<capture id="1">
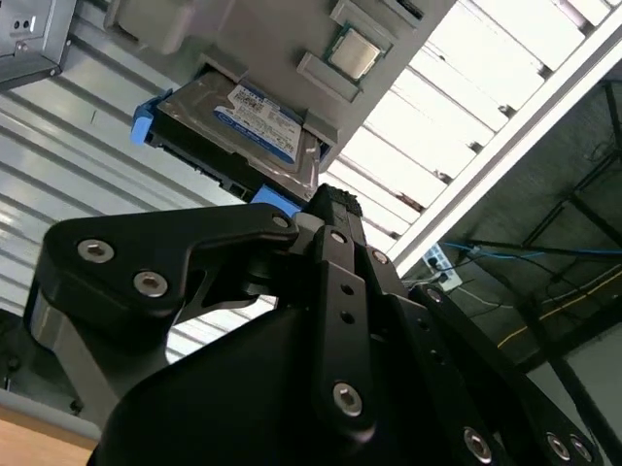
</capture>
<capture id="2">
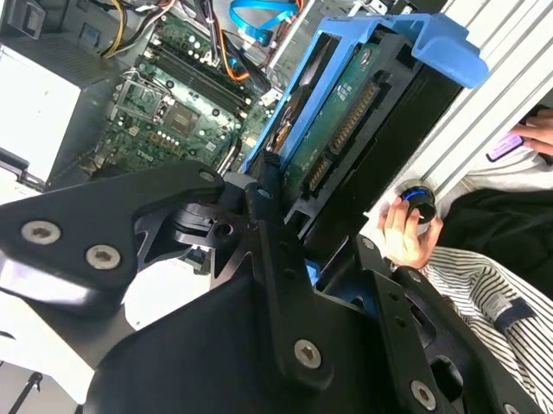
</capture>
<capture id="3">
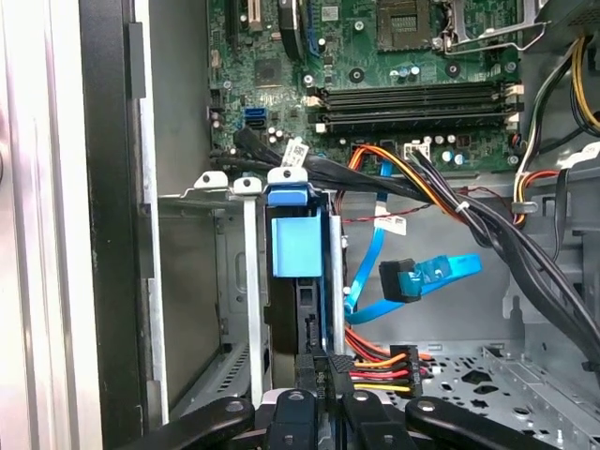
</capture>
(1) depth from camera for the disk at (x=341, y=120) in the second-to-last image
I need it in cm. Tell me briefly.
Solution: Depth: 11.5 centimeters.
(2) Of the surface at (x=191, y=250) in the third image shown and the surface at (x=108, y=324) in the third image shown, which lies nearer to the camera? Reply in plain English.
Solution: The surface at (x=108, y=324) in the third image shown, it seems.
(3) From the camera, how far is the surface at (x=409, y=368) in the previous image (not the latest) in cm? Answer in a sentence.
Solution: It's 7.1 centimeters away.
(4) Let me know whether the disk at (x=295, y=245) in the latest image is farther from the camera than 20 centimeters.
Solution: No.
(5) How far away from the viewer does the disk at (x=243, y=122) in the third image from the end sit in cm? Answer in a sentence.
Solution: Its depth is about 25.1 centimeters.
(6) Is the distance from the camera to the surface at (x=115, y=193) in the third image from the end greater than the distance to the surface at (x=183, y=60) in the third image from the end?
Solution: Yes.
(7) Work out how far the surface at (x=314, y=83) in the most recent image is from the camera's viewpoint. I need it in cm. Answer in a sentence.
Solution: The surface at (x=314, y=83) in the most recent image sits about 29.8 centimeters away.
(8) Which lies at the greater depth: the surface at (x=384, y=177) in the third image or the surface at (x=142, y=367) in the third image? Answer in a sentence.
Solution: The surface at (x=384, y=177) in the third image is more distant.
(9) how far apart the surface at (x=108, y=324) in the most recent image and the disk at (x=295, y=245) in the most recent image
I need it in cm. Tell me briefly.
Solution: Close to 8.5 centimeters.
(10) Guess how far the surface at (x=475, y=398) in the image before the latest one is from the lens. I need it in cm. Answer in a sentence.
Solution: It's roughly 8.2 centimeters from the lens.
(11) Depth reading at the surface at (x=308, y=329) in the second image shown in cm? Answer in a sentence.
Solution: The surface at (x=308, y=329) in the second image shown sits about 6.9 centimeters away.
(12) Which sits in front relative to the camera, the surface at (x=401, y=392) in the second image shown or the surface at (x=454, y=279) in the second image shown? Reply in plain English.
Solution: The surface at (x=401, y=392) in the second image shown, it seems.
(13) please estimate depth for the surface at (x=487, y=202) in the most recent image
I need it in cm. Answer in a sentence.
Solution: The surface at (x=487, y=202) in the most recent image sits about 29.6 centimeters away.
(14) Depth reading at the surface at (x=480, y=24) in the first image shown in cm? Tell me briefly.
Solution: 30.8 centimeters from the camera.
